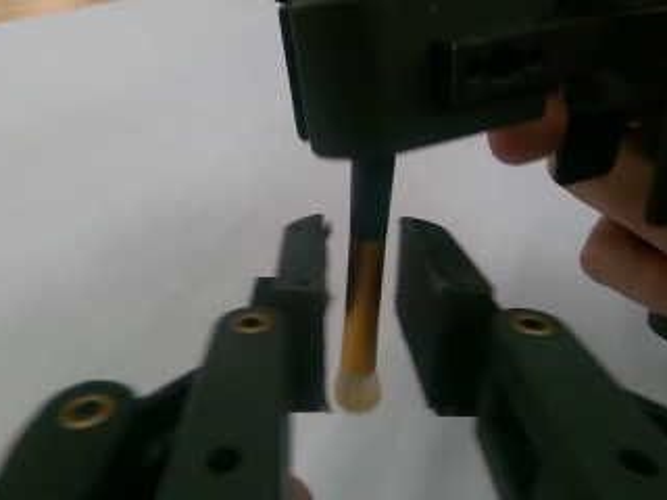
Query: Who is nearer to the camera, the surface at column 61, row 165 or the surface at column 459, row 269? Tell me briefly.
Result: The surface at column 459, row 269 is nearer the lens.
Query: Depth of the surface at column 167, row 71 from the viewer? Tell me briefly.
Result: Somewhere near 331 millimetres.
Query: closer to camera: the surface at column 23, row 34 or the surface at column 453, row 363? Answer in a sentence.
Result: It looks like the surface at column 453, row 363 is nearer.
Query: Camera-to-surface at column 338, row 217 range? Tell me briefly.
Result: It's roughly 257 millimetres from the lens.
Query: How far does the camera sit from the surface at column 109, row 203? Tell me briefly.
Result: Its depth is about 222 millimetres.
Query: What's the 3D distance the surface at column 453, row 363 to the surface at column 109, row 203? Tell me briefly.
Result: 199 millimetres
